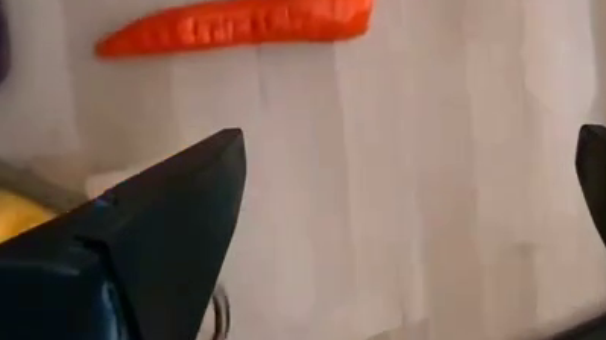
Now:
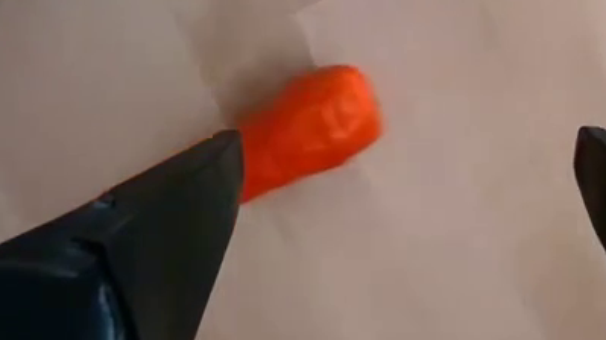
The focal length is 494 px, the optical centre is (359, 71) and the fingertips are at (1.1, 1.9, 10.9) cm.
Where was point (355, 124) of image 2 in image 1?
[353, 14]
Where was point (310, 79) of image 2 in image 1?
out of view
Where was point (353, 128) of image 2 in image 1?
[350, 16]
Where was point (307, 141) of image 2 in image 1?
[316, 13]
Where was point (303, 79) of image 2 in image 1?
out of view
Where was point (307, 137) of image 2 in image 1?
[317, 10]
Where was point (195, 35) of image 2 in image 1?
out of view
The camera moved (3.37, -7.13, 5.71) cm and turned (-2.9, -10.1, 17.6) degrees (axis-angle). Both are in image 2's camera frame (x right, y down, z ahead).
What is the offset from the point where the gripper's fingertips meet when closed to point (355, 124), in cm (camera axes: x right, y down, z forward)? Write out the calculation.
Same point in image 1: (353, 14)
Lens distortion: small
With the camera's turn undone = (353, 14) rotated by (2.9, 10.1, -17.6) degrees = (418, -21)
Disparity in y = -21 - 124 = -145 px
Pixels from centre = -21 - 71 = -92 px
Depth = (focal length · move down - pixels from centre · move ahead) / disparity = (494 · (-7.13) - (-92) · 5.71) / (-145) = (-3522.22 - (-525.32)) / (-145) = -2996.9 / (-145) = 20.7 cm
Right of the camera = (x - centre x) · depth / focal length = (355 - 359) · 20.7 / 494 = -0.2 cm
Down from the camera = (y - centre y) · depth / focal length = (124 - 71) · 20.7 / 494 = 2.2 cm
Offset = (right, down, depth) - fingertips = (-0.2, 2.2, 20.7) - (1.1, 1.9, 10.9) = (-1.3, 0.3, 9.8) cm
Is that point where the fingertips would close? no
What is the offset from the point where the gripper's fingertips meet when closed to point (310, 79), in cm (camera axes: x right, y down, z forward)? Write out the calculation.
Same point in image 1: out of view, so can't triangulate
Estimated depth ≈ 20.9 cm
Right of the camera = (x - centre x) · depth / focal length = (310 - 359) · 20.9 / 494 = -2.1 cm
Down from the camera = (y - centre y) · depth / focal length = (79 - 71) · 20.9 / 494 = 0.3 cm
Offset = (right, down, depth) - fingertips = (-2.1, 0.3, 20.9) - (1.1, 1.9, 10.9) = (-3.2, -1.6, 10.0) cm
Is that point where the fingertips would close? no
